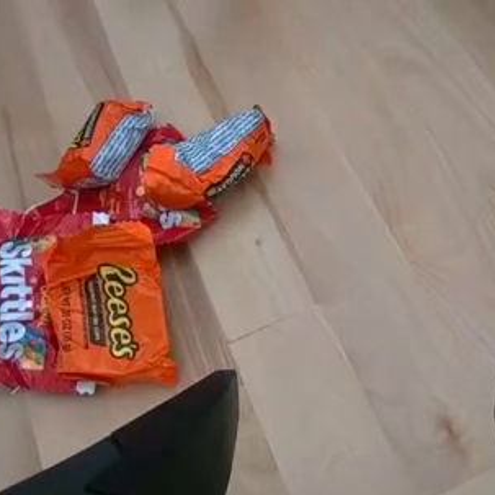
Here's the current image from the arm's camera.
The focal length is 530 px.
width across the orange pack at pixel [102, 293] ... 4.8 centimetres
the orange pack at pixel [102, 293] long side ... 6.9 centimetres
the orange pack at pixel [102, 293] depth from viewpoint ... 23.0 centimetres
